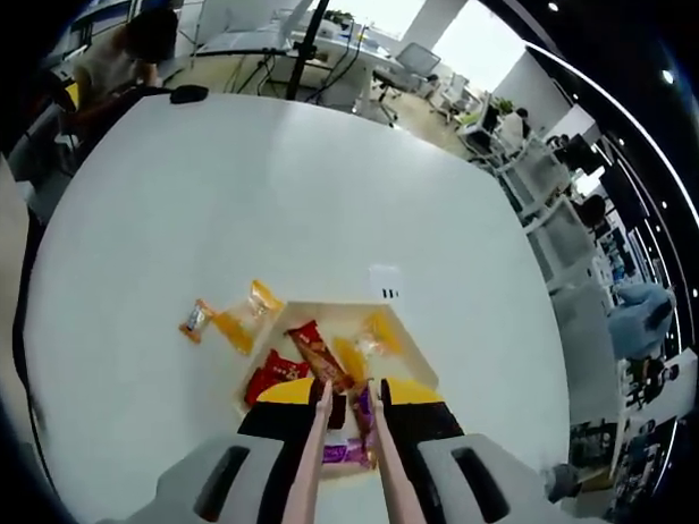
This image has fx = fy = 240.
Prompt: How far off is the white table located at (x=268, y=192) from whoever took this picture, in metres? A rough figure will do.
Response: Somewhere near 0.33 m.

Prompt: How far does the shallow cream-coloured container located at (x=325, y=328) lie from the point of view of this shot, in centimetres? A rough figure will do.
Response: Looks like 25 cm.

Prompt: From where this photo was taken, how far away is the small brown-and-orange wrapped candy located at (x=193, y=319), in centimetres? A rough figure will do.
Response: Estimated at 21 cm.

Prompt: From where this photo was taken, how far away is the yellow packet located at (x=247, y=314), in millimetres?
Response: The yellow packet located at (x=247, y=314) sits about 234 mm away.

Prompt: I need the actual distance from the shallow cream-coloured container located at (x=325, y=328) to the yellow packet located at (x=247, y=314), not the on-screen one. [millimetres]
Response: Looks like 85 mm.

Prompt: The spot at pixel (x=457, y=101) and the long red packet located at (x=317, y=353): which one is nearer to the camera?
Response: The long red packet located at (x=317, y=353) sits closer.

